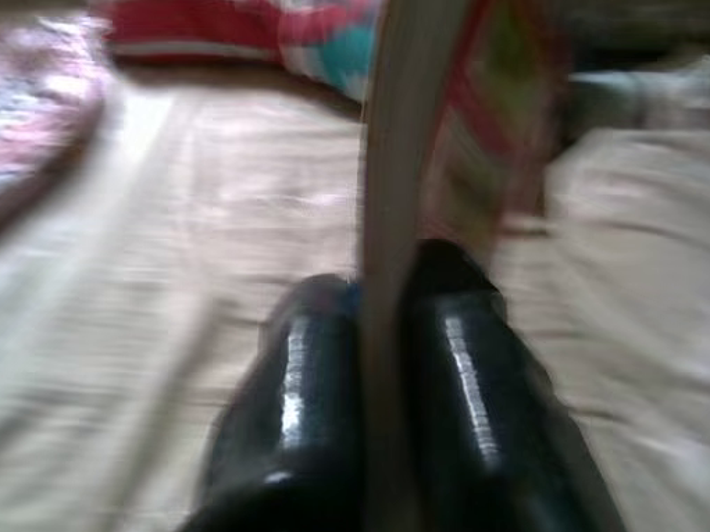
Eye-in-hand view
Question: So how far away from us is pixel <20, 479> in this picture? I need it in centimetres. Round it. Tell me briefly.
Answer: Relative to the camera, pixel <20, 479> sits at a depth of 44 centimetres.

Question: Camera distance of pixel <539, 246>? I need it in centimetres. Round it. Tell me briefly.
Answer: The camera sees pixel <539, 246> at a depth of 59 centimetres.

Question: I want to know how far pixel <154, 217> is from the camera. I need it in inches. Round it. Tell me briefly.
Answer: From the lens, pixel <154, 217> is about 27 inches away.

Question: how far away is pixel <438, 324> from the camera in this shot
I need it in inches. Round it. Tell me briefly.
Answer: Looking through the camera, pixel <438, 324> is about 3 inches away.

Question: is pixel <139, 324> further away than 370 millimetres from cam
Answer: yes

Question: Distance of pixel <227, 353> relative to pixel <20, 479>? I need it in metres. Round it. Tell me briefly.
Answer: Measured point to point, pixel <20, 479> and pixel <227, 353> are 0.19 metres apart.

